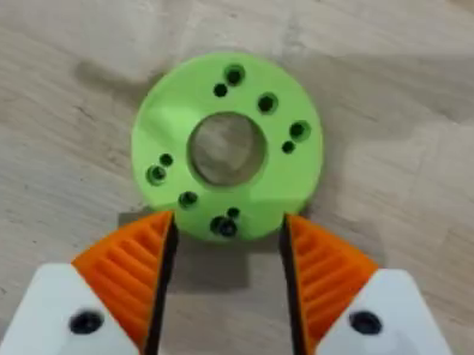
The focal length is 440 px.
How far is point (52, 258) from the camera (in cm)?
23.3
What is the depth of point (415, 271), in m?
0.233
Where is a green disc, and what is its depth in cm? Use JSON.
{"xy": [223, 83], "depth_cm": 19.5}
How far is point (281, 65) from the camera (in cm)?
21.1
